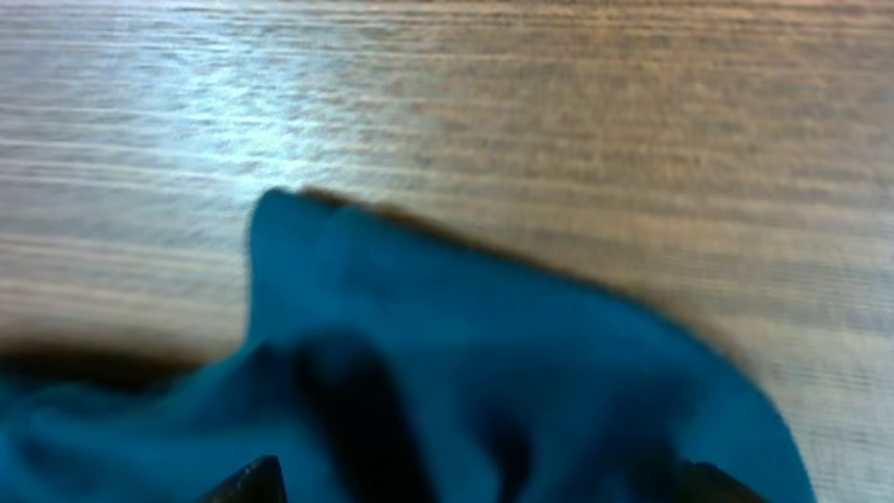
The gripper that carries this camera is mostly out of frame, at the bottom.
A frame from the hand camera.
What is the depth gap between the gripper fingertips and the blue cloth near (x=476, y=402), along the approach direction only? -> 0.032 m
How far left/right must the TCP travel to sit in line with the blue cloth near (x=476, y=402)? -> left 0.004 m
